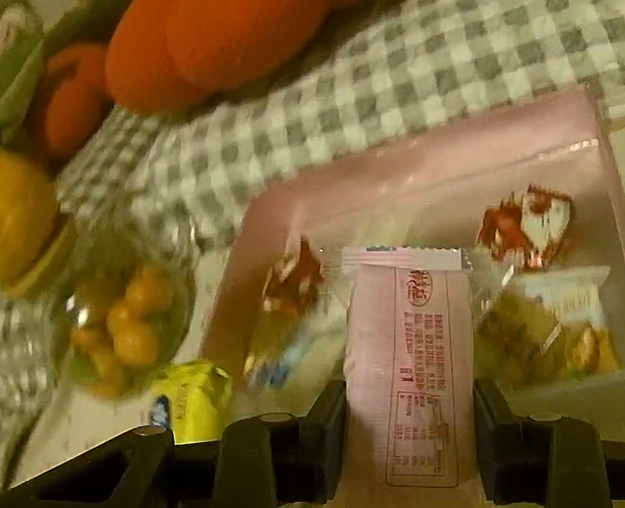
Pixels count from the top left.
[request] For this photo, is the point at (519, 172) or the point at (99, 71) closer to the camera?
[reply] Going with the point at (519, 172).
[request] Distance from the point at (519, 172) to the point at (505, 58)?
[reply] Around 3.1 in.
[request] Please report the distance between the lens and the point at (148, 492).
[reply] Estimated at 2.9 in.
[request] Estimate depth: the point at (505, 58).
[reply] Maybe 13.9 in.
